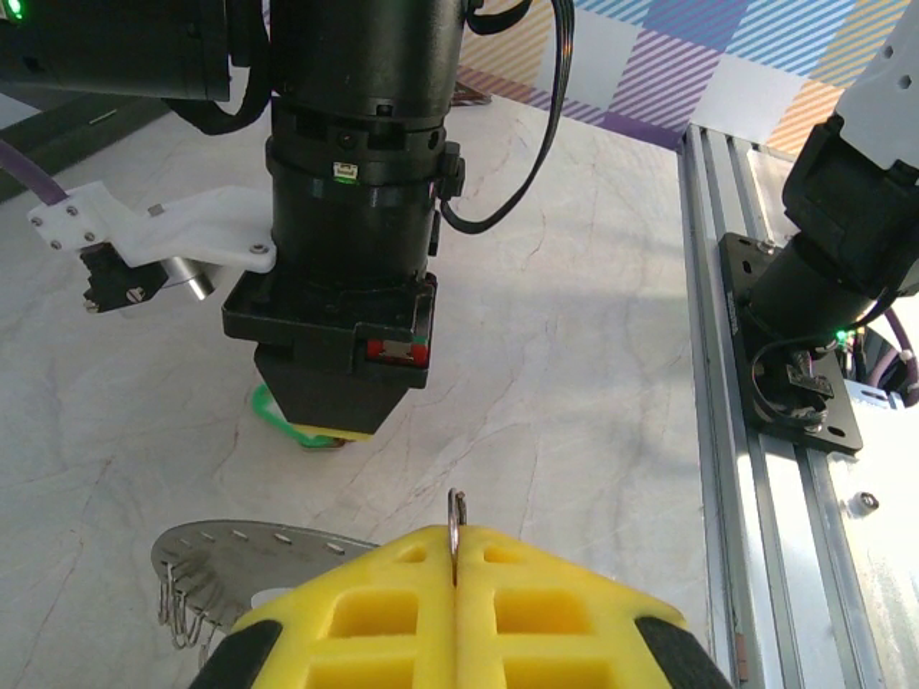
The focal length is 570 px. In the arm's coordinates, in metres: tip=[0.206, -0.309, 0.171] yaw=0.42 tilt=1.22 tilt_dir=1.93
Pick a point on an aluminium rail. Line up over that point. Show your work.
Aluminium rail: pixel (728, 445)
Spot straight below the gripper: below the picture
Error right in the picture: about 0.190 m
Error up in the picture: about 0.144 m
Picture right, in the arm's axes = (cos(yaw), sin(yaw)) = (cos(0.42), sin(0.42)) = (0.913, 0.408)
Picture up, in the arm's axes = (-sin(yaw), cos(yaw)) = (-0.408, 0.913)
Move = error right * picture right + error up * picture up = 0.190 * (0.913, 0.408) + 0.144 * (-0.408, 0.913) = (0.115, 0.209) m
Goal = tip + move = (0.206, -0.309) + (0.115, 0.209) = (0.321, -0.100) m
Length of the move = sqrt(0.115^2 + 0.209^2) = 0.239 m
Lined up before moving (within 0.02 m)? 0.239 >= 0.02, so no
